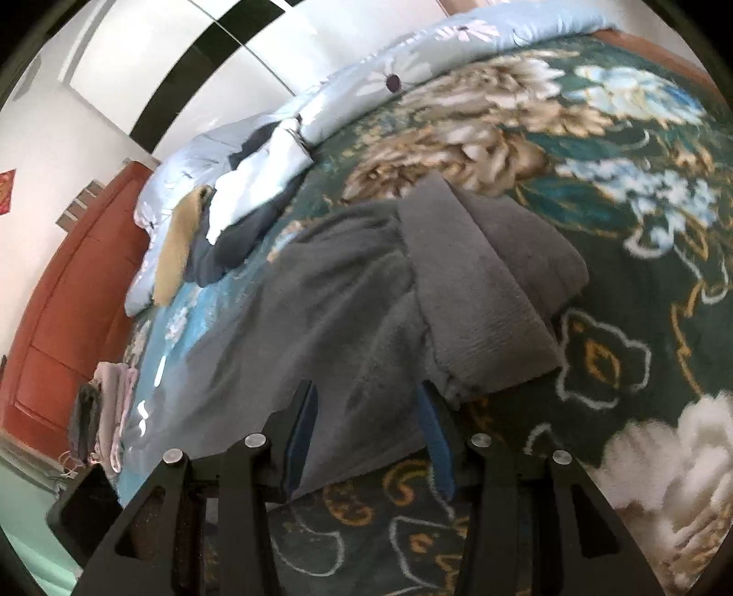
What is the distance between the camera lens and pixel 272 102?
1257 mm

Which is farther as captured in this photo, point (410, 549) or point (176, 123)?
point (176, 123)

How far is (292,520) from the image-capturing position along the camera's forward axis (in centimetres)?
14.7

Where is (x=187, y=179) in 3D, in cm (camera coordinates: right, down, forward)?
(-70.2, -53.4, 85.0)

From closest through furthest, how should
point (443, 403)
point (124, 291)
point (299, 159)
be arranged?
point (443, 403) → point (299, 159) → point (124, 291)

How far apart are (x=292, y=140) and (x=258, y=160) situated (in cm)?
8.9

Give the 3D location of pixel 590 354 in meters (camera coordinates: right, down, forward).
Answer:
(0.105, 0.018, 0.100)

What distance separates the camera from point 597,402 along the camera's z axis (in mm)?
88

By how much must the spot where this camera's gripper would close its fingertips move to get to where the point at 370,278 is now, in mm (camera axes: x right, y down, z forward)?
(1, -56, 19)

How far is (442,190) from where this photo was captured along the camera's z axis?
0.151m

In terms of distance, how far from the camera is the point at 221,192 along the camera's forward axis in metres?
0.500

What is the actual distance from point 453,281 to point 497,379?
46 mm

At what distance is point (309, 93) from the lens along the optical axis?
90.2 cm

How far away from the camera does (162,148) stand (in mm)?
1336

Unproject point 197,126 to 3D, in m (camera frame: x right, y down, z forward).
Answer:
(-1.090, -1.224, 1.278)

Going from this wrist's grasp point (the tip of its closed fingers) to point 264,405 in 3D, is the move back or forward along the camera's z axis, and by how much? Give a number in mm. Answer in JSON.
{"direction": "forward", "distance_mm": 63}

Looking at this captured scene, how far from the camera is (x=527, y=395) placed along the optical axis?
0.364 feet

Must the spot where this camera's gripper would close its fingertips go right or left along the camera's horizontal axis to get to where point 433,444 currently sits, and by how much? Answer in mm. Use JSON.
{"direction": "right", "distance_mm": 22}

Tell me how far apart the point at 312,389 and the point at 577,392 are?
117 millimetres

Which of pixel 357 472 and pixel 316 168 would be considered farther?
pixel 316 168

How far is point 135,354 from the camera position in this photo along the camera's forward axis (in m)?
0.761

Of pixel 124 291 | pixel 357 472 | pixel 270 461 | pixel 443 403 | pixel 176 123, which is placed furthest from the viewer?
pixel 176 123

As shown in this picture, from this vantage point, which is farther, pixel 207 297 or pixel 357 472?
pixel 207 297

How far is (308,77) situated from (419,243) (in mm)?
1697

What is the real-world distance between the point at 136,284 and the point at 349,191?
1084 mm

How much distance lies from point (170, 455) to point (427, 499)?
11.3 cm

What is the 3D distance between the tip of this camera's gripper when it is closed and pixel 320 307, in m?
0.067
